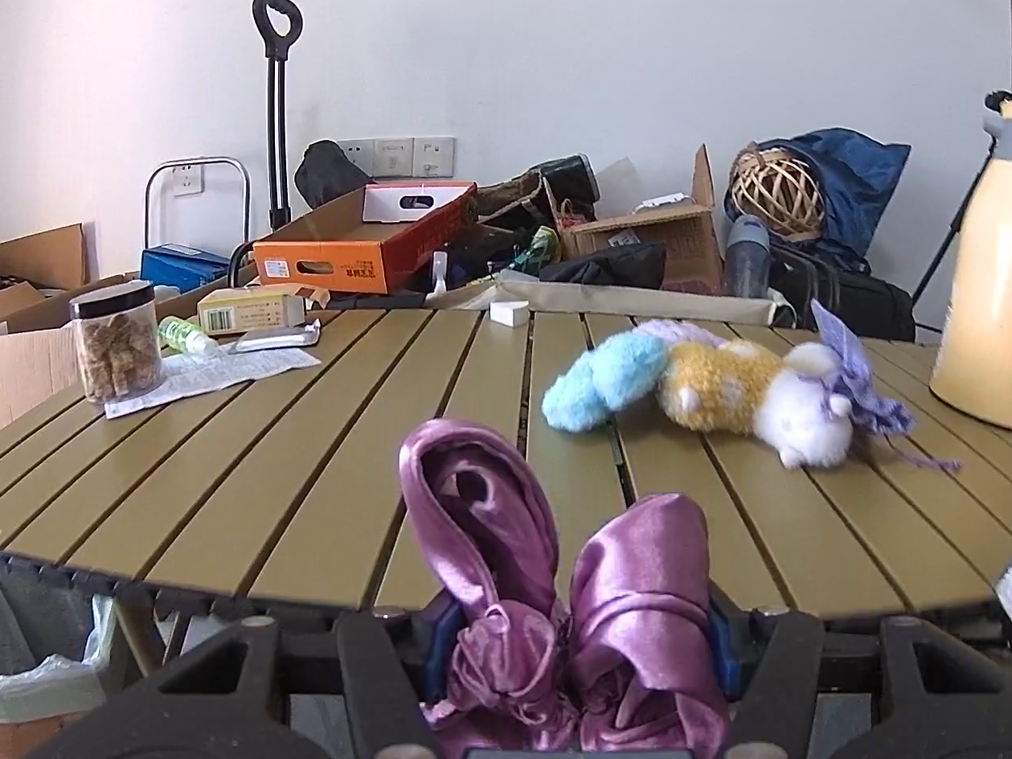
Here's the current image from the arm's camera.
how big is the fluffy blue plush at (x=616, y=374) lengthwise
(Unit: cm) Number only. 9.2
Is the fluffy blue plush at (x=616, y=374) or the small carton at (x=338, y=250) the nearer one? fluffy blue plush
